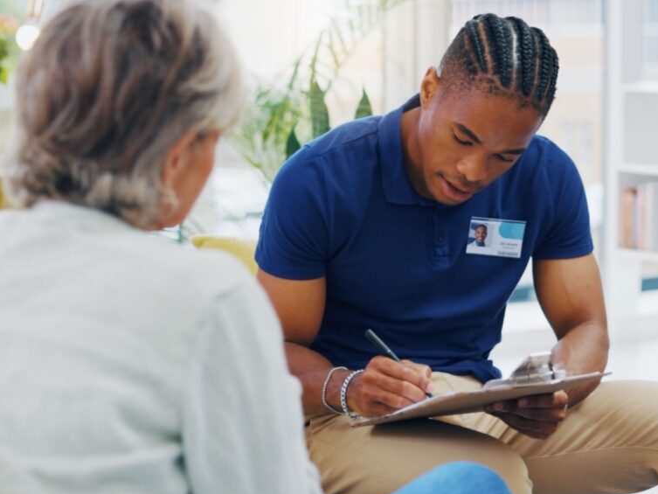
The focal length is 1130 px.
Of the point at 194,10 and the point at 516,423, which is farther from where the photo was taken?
the point at 516,423

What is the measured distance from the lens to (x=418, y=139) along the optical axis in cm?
201

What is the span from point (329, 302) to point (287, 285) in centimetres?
12

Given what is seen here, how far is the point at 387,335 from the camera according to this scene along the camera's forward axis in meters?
2.02

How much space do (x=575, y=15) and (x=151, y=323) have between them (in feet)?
14.3

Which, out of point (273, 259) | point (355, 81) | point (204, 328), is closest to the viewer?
point (204, 328)

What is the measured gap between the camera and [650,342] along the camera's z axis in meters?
4.99

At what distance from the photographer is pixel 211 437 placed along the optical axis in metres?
0.98

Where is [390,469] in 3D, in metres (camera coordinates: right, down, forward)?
(0.10, 0.35, 1.79)

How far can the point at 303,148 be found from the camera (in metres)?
2.02

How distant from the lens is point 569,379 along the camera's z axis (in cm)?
161

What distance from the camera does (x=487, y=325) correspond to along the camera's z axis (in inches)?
82.5

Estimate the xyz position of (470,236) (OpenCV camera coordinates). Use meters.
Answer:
(0.25, -0.02, 2.03)

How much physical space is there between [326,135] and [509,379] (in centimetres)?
63

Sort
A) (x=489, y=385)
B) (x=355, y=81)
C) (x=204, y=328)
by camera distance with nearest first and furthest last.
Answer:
(x=204, y=328) < (x=489, y=385) < (x=355, y=81)

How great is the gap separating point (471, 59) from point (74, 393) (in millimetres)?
1141

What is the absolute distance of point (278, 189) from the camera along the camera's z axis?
6.47ft

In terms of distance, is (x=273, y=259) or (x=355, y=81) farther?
(x=355, y=81)

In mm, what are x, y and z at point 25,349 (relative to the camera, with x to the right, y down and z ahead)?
(-260, 88, 968)

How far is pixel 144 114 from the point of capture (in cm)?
103

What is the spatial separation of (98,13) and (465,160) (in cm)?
97

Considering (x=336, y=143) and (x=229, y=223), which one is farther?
(x=229, y=223)

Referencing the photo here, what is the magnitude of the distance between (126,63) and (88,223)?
15cm
